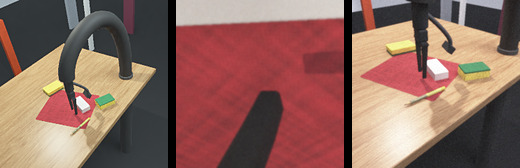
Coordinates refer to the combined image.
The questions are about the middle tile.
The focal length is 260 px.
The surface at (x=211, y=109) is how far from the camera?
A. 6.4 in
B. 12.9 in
A. 6.4 in
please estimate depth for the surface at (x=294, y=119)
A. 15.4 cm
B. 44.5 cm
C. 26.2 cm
A. 15.4 cm
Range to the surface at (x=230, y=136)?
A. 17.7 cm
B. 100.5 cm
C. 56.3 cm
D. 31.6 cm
A. 17.7 cm
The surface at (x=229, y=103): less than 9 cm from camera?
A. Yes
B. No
B. No
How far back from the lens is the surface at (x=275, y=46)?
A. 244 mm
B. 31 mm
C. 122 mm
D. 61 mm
C. 122 mm
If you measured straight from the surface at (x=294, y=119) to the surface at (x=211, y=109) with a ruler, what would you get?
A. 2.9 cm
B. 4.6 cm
B. 4.6 cm
